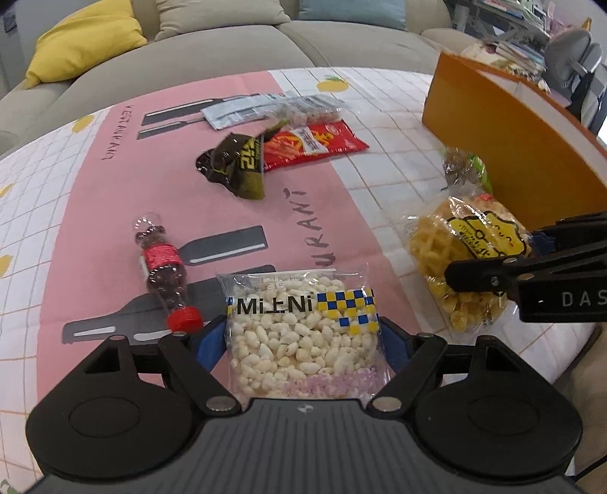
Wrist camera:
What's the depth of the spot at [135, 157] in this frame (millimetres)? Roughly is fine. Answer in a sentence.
The spot at [135, 157] has a depth from the camera of 275 mm.
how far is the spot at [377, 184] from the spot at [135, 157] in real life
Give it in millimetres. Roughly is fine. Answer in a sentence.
The direct distance between the spot at [135, 157] and the spot at [377, 184] works out to 274 mm.
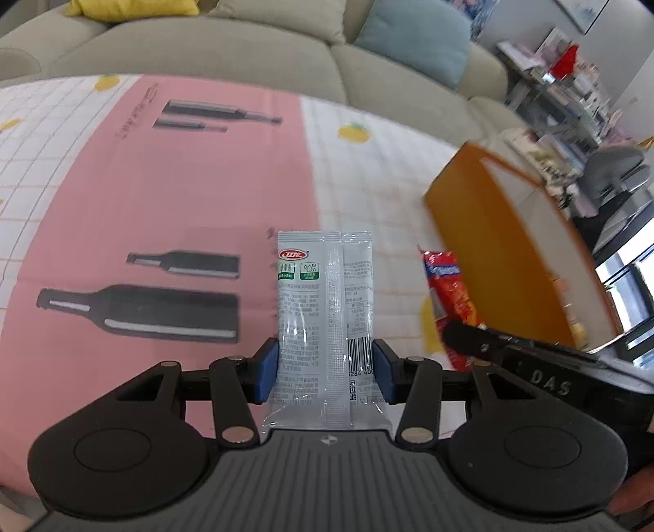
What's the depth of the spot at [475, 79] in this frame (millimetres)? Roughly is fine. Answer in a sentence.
The spot at [475, 79] has a depth from the camera of 1108 mm.
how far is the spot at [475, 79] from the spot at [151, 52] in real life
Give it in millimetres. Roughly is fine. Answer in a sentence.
The direct distance between the spot at [151, 52] and the spot at [475, 79] works out to 1349 mm.
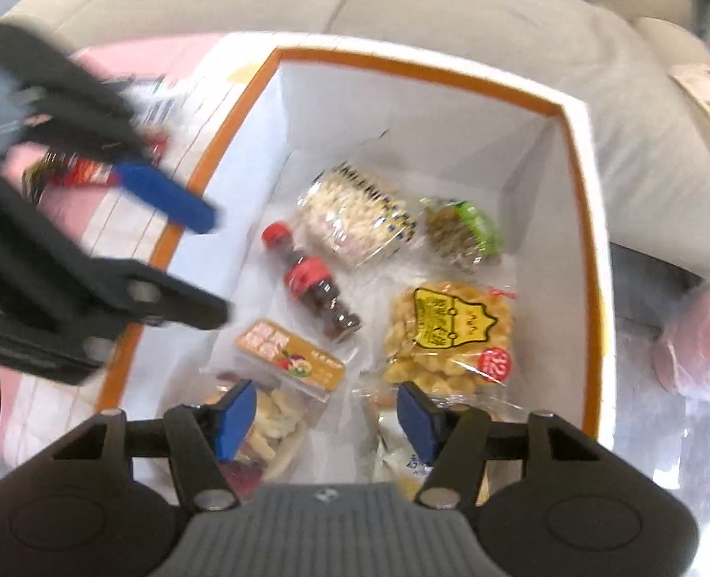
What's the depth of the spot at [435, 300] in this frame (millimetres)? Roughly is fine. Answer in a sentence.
The spot at [435, 300] has a depth from the camera of 244 mm.
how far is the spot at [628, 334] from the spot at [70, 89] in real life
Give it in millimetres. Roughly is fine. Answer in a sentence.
The direct distance between the spot at [70, 89] and the spot at [628, 334] works out to 970 mm.
